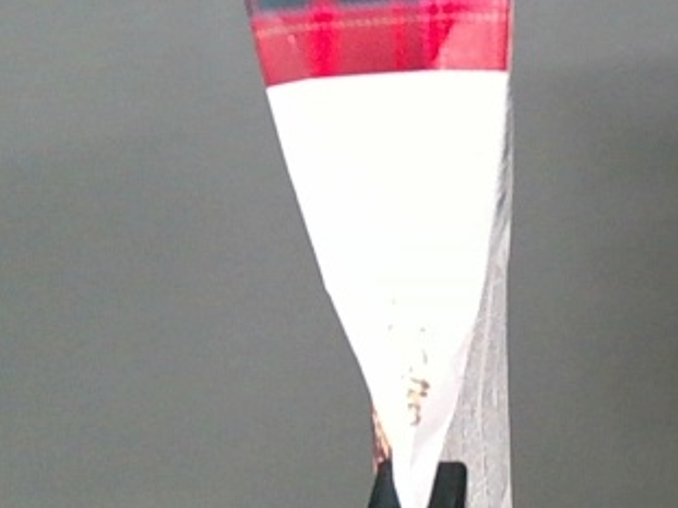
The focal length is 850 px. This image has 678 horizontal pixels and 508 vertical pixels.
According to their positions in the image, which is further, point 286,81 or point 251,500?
point 251,500

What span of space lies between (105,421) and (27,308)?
0.099 metres

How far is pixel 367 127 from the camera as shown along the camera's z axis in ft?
0.454

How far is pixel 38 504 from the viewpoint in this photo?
0.690 metres

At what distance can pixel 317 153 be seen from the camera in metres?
0.140

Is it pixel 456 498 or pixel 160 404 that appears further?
pixel 160 404

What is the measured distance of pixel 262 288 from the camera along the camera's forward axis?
1.939 ft

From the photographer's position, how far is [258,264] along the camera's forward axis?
58.6 centimetres

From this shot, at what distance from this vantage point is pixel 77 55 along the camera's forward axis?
0.565m

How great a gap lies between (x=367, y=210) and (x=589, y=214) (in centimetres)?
41.9

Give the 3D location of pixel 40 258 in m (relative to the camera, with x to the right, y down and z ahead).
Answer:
(-0.201, 0.002, 0.619)

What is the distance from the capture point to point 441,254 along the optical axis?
13.5cm

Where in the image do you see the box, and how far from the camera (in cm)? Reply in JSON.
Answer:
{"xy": [404, 197], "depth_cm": 13.7}

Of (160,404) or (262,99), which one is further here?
(160,404)

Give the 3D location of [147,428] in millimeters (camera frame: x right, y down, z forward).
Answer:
(-136, 126, 648)

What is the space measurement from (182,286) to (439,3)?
1.597 ft

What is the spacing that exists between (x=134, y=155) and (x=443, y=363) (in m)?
0.476

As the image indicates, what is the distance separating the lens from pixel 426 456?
5.33 inches
